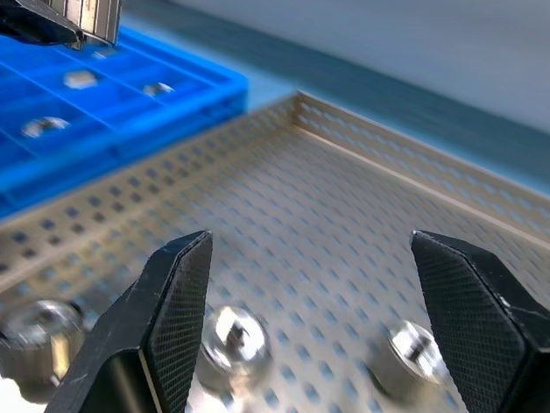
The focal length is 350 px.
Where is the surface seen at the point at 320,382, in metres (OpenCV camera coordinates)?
(0.024, 0.092, 0.180)

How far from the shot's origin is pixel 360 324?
209mm

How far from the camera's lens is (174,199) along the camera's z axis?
27.1cm

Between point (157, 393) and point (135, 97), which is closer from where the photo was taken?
point (157, 393)

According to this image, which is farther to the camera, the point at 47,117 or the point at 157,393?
the point at 47,117

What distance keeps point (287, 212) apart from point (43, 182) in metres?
0.166

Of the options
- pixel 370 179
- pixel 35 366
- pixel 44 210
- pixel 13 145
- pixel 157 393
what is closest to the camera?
pixel 157 393

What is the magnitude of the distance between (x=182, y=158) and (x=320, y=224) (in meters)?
0.122

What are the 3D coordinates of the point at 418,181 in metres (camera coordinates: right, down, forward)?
(0.136, -0.024, 0.328)

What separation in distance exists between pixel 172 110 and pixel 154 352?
24.5 cm

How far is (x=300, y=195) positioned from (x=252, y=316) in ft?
0.446

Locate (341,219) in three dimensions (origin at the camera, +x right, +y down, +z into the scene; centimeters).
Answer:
(5.4, 1.1, 27.7)

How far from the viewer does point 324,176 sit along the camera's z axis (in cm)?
31.9

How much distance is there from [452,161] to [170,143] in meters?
0.246

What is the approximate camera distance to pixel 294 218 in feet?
0.890

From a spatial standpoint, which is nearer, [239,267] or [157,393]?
[157,393]

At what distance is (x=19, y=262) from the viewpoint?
200 millimetres

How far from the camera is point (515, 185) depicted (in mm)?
290

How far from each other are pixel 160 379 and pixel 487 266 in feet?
0.228

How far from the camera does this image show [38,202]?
202 mm

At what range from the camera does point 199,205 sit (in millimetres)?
269

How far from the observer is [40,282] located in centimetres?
19.9

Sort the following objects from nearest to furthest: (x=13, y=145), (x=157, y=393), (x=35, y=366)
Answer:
(x=157, y=393)
(x=35, y=366)
(x=13, y=145)
